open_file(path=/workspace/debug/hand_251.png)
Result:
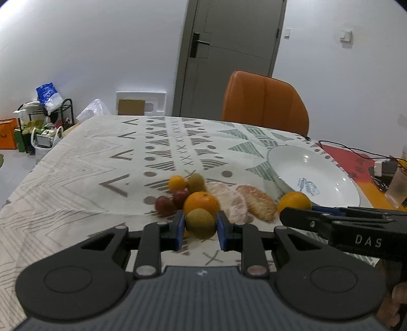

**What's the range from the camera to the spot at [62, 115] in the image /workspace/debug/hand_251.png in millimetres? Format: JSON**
{"estimate_mm": 1263}

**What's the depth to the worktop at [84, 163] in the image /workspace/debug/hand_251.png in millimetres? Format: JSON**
{"estimate_mm": 276}

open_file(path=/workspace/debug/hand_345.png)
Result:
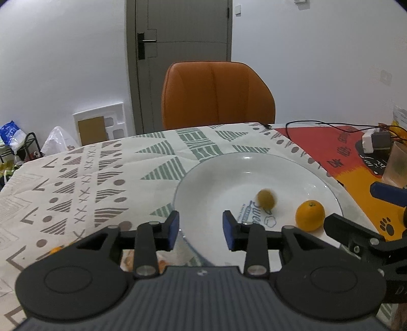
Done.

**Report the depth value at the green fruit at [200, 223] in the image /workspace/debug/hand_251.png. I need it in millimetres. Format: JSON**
{"estimate_mm": 132}

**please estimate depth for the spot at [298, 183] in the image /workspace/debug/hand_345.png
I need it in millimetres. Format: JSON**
{"estimate_mm": 249}

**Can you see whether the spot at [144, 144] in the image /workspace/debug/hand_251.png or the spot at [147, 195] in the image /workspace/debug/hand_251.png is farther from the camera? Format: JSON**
{"estimate": "spot at [144, 144] in the image /workspace/debug/hand_251.png"}

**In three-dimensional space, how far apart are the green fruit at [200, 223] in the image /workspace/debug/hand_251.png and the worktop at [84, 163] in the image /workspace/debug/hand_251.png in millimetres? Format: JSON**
{"estimate_mm": 250}

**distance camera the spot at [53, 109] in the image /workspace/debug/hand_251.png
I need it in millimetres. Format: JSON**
{"estimate_mm": 1210}

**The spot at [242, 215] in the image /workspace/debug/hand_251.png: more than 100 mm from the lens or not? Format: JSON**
{"estimate": true}

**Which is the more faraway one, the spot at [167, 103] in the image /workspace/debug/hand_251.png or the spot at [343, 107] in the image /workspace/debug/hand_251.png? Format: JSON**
{"estimate": "spot at [167, 103] in the image /workspace/debug/hand_251.png"}

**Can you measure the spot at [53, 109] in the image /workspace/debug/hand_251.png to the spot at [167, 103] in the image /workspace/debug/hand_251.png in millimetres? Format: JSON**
{"estimate_mm": 1072}

